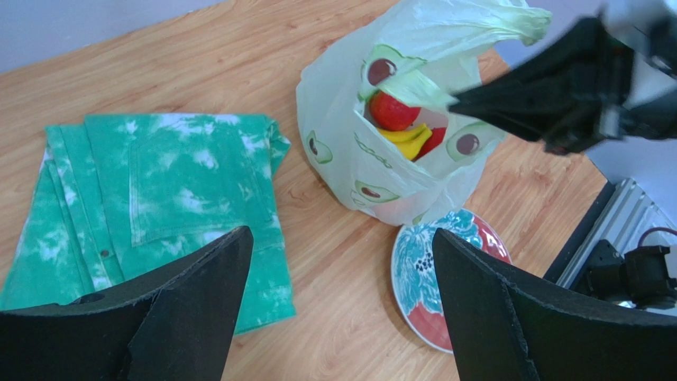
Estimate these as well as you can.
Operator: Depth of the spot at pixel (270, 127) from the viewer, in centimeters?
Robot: ~48.2 centimetres
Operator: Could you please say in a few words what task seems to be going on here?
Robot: Handling fruit in a bag
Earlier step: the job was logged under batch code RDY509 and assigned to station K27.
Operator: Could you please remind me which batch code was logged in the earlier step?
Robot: Batch code RDY509
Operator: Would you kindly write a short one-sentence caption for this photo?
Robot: Robot arms work over a wooden table with an open bag, a patterned plate and a green tie-dye garment.
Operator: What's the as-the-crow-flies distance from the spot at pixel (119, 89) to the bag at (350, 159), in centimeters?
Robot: ~34.1 centimetres
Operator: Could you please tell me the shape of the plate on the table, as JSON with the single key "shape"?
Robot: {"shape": "round"}
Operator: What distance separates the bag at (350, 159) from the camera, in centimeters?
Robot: ~37.2 centimetres
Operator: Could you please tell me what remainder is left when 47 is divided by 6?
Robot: When 47 is divided by 6, the remainder is 5.
